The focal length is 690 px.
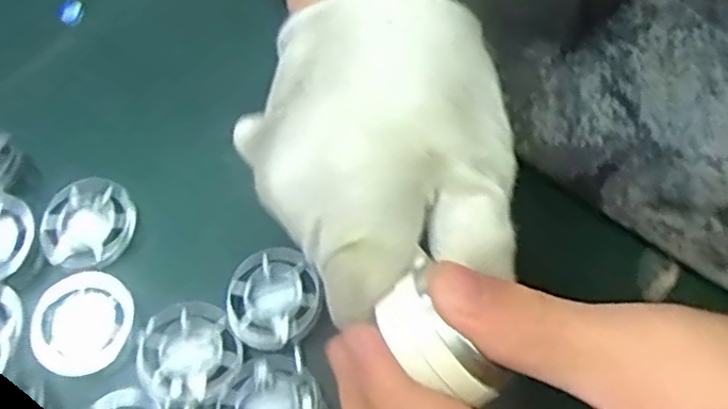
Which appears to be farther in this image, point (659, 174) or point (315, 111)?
point (659, 174)

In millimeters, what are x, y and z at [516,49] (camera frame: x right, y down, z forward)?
(61, -62, 274)

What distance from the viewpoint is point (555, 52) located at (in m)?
0.264

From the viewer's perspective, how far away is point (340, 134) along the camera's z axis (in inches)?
7.66

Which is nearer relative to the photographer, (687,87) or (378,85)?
(378,85)

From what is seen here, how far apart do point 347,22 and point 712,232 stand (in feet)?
0.521

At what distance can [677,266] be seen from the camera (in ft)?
0.955

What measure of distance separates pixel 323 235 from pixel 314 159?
2.2 cm

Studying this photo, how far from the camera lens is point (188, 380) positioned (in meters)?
0.260

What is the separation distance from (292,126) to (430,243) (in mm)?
54

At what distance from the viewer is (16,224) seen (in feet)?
0.997

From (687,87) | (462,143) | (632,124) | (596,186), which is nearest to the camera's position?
(462,143)

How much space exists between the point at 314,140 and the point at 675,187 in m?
0.137

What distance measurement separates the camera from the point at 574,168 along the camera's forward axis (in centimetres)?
28.4

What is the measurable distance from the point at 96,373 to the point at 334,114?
0.494 ft

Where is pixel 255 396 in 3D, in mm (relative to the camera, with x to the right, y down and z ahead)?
(-41, 72, 258)

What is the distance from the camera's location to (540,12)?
250 millimetres

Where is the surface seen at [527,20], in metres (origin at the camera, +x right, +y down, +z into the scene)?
(0.061, -0.069, 0.258)

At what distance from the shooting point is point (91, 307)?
0.283 m

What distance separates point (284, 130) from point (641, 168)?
0.137 m

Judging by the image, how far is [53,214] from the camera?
30.4cm

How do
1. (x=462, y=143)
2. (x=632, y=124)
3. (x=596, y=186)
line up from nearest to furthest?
(x=462, y=143), (x=632, y=124), (x=596, y=186)

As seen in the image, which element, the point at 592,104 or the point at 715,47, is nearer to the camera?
the point at 715,47
